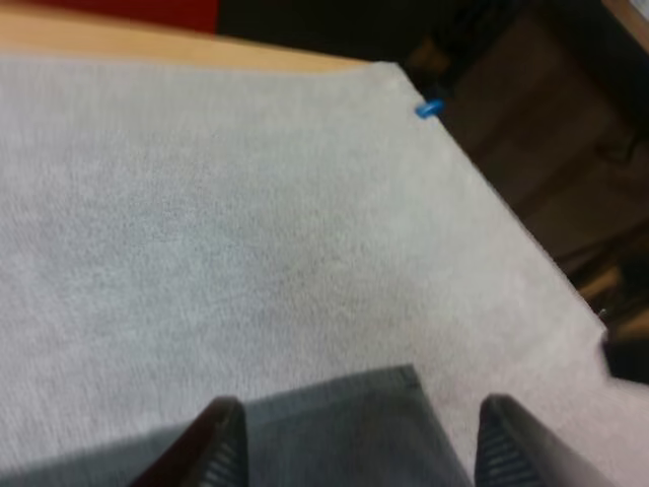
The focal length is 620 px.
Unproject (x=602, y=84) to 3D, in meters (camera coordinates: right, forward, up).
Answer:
(0.443, 1.041, 0.284)

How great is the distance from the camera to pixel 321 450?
32.3 centimetres

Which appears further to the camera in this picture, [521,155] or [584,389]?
[521,155]

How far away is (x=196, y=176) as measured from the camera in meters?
0.388

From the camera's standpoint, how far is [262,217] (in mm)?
400

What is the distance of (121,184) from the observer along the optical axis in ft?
1.153

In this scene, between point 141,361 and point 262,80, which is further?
point 262,80

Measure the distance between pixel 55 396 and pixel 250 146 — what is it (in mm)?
224

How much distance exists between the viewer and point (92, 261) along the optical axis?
315mm

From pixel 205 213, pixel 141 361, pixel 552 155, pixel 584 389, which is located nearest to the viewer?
pixel 141 361

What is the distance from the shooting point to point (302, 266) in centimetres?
39.5

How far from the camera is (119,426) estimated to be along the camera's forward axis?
10.85 inches

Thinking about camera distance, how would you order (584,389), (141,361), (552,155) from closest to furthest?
(141,361) → (584,389) → (552,155)

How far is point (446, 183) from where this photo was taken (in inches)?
22.03

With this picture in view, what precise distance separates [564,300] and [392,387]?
242 mm

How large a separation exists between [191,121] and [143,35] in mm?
82

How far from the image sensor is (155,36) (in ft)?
1.468

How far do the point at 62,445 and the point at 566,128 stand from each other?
3.381 ft

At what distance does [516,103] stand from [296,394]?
3.176 ft

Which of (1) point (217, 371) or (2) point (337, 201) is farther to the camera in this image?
(2) point (337, 201)

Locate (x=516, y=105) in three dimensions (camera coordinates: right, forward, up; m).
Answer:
(0.334, 1.162, 0.280)

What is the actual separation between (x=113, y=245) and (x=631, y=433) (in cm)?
40.1

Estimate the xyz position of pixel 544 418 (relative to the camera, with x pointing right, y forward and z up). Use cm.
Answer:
(14.4, 43.3, -11.4)
